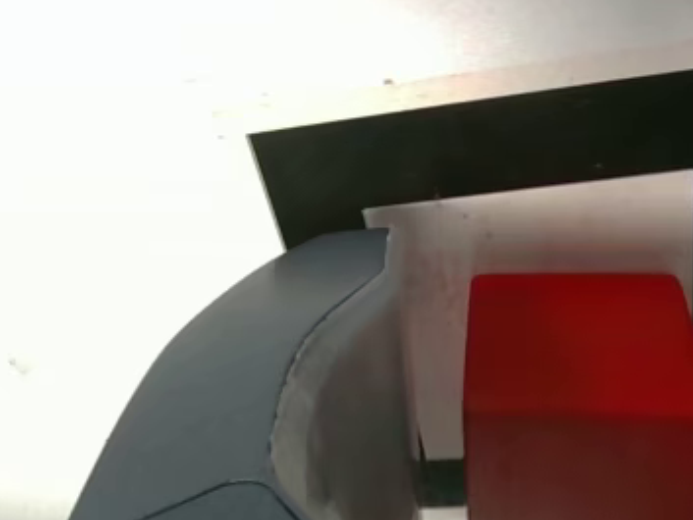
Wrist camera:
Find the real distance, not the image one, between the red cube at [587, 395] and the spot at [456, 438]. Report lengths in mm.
~64 mm

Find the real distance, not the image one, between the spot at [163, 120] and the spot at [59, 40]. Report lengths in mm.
~22 mm

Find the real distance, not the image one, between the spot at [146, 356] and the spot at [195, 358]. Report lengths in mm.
~94 mm

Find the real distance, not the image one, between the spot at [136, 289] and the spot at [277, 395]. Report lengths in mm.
~96 mm

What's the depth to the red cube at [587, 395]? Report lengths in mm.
~121 mm

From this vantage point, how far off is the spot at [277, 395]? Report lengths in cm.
~8.4 cm

